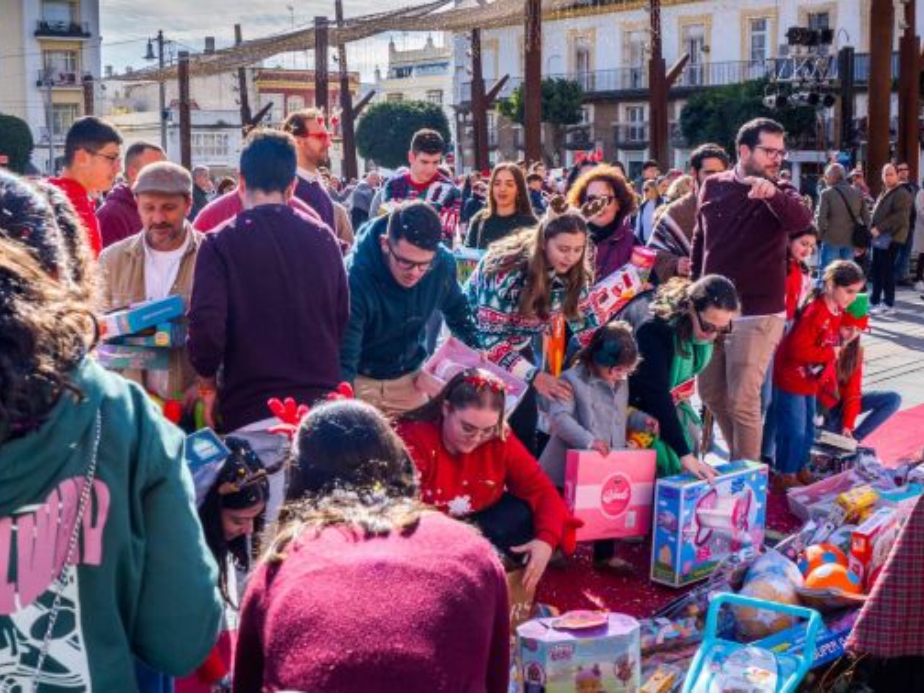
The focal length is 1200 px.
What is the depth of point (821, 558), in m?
4.332
